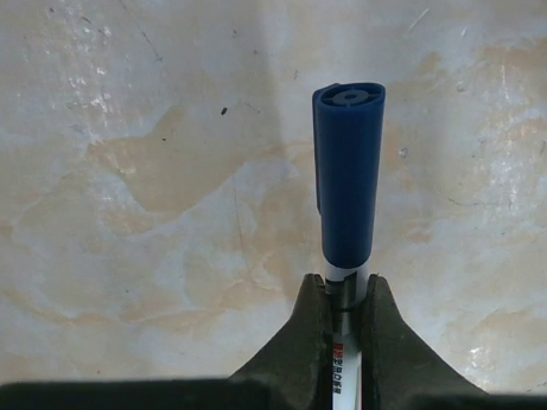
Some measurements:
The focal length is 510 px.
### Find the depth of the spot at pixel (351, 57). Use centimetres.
13.6 cm.

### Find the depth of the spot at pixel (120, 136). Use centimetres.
14.9 cm.

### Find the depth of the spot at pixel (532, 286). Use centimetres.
16.4 cm.

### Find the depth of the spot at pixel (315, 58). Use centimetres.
13.7 cm.

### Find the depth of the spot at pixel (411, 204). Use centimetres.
15.3 cm.

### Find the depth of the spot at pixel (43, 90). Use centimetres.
14.5 cm.

